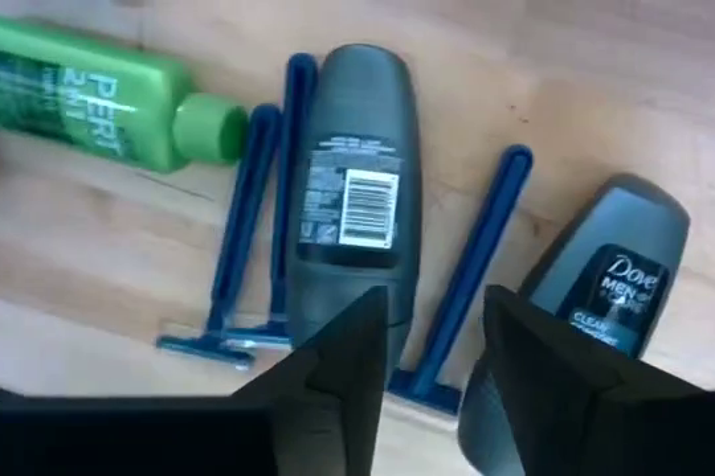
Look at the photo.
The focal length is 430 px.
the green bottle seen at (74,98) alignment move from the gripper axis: Left: 11.4 cm; up: 4.9 cm
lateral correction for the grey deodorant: Right
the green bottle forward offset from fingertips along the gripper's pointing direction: 4.6 cm
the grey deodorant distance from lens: 13.1 cm
